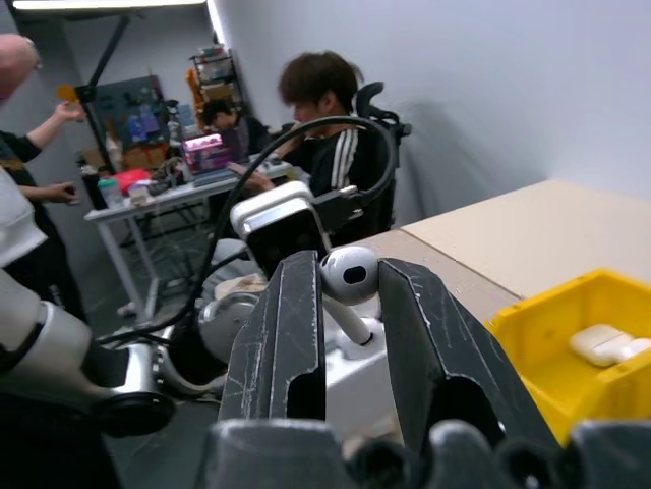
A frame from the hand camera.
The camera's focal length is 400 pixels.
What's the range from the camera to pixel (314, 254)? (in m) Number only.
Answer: 0.098
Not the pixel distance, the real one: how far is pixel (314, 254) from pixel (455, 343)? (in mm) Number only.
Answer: 42
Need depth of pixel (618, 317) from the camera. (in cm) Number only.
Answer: 38.9
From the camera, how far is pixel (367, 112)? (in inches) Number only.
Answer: 48.8
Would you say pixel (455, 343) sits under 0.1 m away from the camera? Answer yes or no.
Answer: yes
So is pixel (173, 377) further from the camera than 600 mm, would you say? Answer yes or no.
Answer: no
